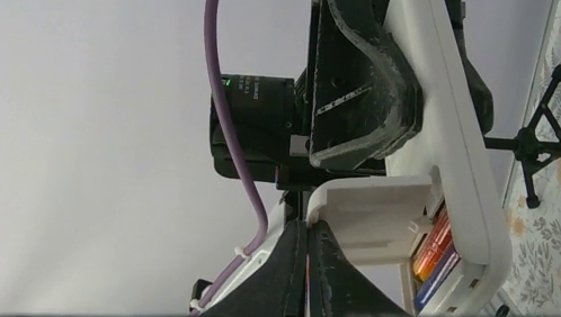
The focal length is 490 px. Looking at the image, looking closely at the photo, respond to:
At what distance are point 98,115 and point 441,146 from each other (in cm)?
75.7

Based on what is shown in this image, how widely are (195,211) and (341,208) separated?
753 mm

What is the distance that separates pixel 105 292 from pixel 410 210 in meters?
0.903

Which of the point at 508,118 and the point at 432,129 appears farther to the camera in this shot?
the point at 508,118

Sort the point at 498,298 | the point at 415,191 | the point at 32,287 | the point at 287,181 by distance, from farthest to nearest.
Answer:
1. the point at 32,287
2. the point at 498,298
3. the point at 287,181
4. the point at 415,191

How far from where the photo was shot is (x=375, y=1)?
225mm

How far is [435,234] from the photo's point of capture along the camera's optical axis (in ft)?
0.455

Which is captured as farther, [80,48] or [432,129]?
[80,48]

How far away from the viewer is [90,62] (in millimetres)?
780

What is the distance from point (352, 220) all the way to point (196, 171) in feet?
2.357

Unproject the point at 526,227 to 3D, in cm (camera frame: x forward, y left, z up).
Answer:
(67.5, -35.5, -10.0)

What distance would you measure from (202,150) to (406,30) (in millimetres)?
677

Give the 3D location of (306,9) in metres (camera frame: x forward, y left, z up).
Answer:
(0.741, -0.042, 0.226)

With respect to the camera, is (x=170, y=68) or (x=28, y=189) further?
(x=28, y=189)

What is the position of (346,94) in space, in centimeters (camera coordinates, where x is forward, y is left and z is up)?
(21.9, -3.0, 2.9)

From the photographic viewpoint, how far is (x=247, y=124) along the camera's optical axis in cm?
30.6

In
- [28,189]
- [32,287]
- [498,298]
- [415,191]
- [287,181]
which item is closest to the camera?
[415,191]

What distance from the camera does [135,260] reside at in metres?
0.903

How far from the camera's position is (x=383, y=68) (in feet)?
0.547

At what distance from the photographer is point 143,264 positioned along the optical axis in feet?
2.976

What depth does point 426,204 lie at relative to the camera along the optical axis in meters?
0.139

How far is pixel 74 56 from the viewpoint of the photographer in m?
0.777

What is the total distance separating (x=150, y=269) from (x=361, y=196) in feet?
2.758
